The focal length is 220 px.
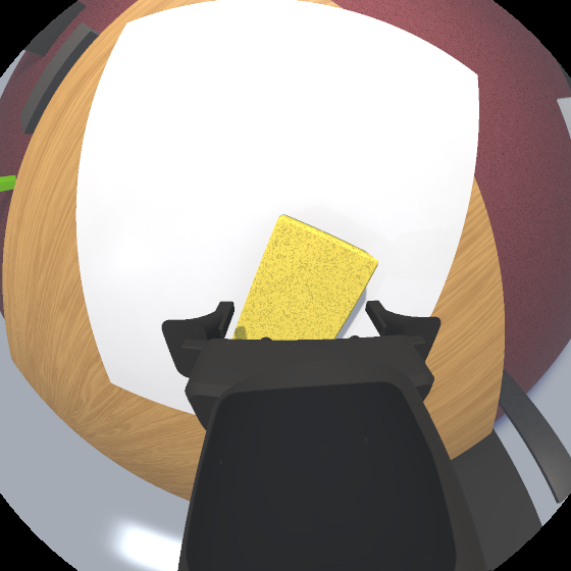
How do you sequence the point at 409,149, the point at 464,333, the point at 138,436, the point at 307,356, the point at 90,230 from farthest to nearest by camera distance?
the point at 138,436
the point at 464,333
the point at 90,230
the point at 409,149
the point at 307,356

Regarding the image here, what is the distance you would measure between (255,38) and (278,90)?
0.203 ft

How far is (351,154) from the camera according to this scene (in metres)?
0.13

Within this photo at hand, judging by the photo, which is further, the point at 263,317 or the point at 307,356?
the point at 263,317

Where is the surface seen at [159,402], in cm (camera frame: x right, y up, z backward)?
(-17.4, -16.1, -23.9)

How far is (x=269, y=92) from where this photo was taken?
0.11 meters

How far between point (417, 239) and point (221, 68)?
0.21 meters

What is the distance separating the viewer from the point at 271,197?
0.14m

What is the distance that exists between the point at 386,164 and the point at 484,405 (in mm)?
481

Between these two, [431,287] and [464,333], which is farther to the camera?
[464,333]

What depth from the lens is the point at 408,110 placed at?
11.3 centimetres

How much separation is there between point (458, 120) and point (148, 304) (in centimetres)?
33.1

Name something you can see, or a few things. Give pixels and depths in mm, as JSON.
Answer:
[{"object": "sponge", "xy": [304, 284], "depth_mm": 143}]

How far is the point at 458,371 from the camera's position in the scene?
214 mm

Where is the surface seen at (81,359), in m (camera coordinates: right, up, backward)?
(-0.321, -0.116, -0.224)

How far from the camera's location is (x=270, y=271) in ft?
0.46

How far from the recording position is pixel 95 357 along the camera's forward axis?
217mm

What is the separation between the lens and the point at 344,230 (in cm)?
15.3
